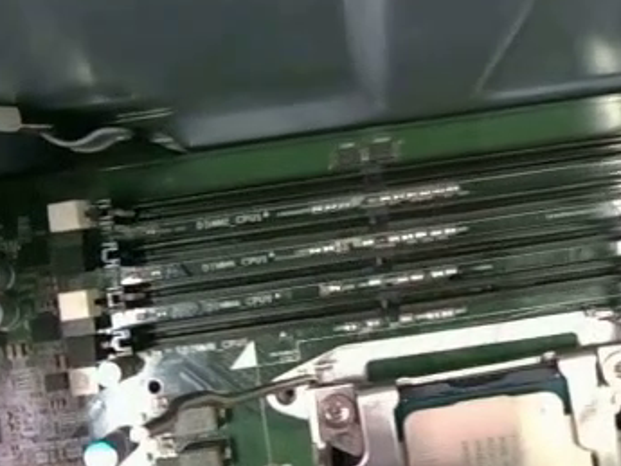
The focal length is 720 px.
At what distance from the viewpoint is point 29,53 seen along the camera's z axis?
114mm

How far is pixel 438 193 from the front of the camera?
0.575 feet

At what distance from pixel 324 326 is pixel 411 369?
0.078ft

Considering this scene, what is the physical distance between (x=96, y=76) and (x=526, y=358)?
11.4 centimetres

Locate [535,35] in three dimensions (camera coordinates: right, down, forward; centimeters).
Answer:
(4.0, -3.6, 12.5)

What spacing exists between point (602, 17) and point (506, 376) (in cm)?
8.8

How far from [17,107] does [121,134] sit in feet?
0.079

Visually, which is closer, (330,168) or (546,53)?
(546,53)

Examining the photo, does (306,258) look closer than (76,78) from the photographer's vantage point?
No

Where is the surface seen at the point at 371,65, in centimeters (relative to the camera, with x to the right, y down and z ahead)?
(1.2, -3.2, 13.6)

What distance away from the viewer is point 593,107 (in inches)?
6.78

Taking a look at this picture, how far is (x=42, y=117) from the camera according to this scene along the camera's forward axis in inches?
6.06

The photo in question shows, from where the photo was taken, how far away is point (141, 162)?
0.183 metres

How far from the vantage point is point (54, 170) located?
18.4cm

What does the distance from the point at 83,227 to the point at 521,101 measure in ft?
0.353

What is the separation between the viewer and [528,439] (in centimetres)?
16.5

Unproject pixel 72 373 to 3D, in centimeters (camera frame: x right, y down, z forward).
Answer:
(-5.8, 3.4, 18.1)

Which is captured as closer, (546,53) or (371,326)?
(546,53)

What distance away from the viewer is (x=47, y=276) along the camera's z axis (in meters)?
0.185

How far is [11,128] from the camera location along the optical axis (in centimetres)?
14.6

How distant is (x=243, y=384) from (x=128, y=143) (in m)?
0.065
